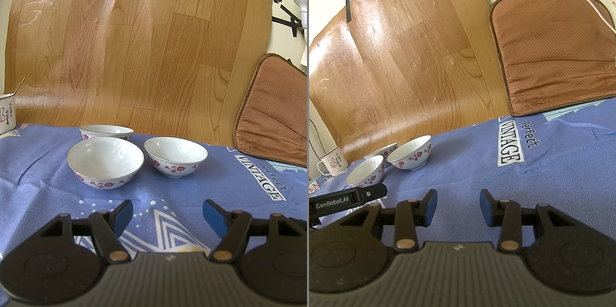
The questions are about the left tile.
The point at x=33, y=205 lies at roughly 15.0 cm from the camera.
The brown cushion near x=279, y=114 lies at roughly 41.4 cm from the camera.
The point at x=75, y=120 lies at roughly 40.5 cm from the camera.
The wood-pattern sheet near x=130, y=59 lies at roughly 38.1 cm from the camera.
The point at x=133, y=232 lies at roughly 15.7 cm from the camera.
